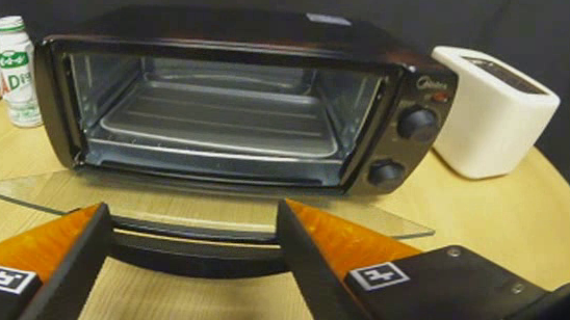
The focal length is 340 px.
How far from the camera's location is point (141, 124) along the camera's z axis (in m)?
0.339

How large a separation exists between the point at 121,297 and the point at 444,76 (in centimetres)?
34.6

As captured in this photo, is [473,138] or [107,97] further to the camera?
[473,138]

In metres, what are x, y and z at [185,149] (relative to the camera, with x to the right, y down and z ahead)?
(-0.095, -0.011, 0.320)

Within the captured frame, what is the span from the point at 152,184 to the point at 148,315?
184mm

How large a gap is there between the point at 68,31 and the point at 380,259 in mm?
313

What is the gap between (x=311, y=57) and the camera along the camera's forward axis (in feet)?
0.887

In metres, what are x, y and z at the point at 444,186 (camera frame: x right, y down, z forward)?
(0.230, 0.054, 0.450)

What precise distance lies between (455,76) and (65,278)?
12.64 inches

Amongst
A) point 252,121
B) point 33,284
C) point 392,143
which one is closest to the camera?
point 33,284

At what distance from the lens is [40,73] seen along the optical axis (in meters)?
0.234

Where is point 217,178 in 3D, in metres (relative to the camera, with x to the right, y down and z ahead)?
(-0.067, 0.022, 0.341)

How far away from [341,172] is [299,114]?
121 millimetres

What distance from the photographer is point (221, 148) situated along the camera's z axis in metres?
0.333

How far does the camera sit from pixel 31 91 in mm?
376

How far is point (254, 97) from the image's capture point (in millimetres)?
465

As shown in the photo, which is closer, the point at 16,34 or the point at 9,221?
the point at 9,221

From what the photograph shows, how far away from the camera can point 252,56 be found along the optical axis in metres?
0.262

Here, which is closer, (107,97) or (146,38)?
(146,38)

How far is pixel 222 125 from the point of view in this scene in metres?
0.380

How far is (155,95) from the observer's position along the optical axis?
0.419 m

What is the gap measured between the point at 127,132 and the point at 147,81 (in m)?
0.172

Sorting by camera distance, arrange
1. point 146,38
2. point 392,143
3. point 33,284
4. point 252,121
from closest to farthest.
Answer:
1. point 33,284
2. point 146,38
3. point 392,143
4. point 252,121
